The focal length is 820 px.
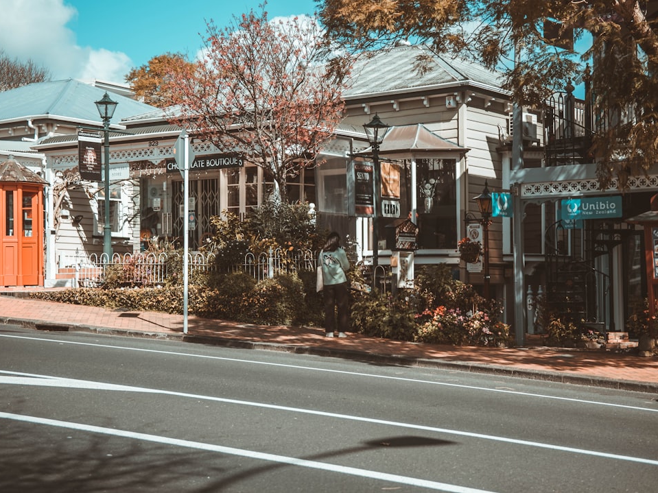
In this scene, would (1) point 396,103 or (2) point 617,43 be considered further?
(1) point 396,103

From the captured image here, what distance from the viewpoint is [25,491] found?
498 cm

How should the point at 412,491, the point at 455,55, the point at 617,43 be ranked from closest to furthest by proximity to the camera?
the point at 412,491, the point at 617,43, the point at 455,55

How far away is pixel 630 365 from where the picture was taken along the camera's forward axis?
12.2 m

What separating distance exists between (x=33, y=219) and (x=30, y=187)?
819 millimetres

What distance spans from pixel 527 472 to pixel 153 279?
1435 cm

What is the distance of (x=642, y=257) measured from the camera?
19581 mm

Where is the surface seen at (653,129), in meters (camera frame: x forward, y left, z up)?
(11.27, -4.50, 1.63)

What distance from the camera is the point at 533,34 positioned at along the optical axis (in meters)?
13.2

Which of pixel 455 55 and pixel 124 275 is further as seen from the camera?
pixel 124 275

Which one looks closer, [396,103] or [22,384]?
[22,384]

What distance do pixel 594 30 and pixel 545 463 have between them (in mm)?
7951

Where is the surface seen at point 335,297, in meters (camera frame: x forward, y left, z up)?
(15.59, -0.12, -0.97)

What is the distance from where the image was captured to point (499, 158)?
2361 cm

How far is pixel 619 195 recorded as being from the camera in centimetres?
1524

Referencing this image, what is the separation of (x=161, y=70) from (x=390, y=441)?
39135 millimetres

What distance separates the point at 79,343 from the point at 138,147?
11553 mm

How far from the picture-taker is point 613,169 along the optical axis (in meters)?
13.9

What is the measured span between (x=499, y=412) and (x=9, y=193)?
16.1 meters

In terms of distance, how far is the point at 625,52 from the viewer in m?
12.0

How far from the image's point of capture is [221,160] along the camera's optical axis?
826 inches

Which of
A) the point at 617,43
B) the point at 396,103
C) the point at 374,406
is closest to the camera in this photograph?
the point at 374,406

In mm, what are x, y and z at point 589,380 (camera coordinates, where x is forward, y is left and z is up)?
(11051, -3537, -1829)
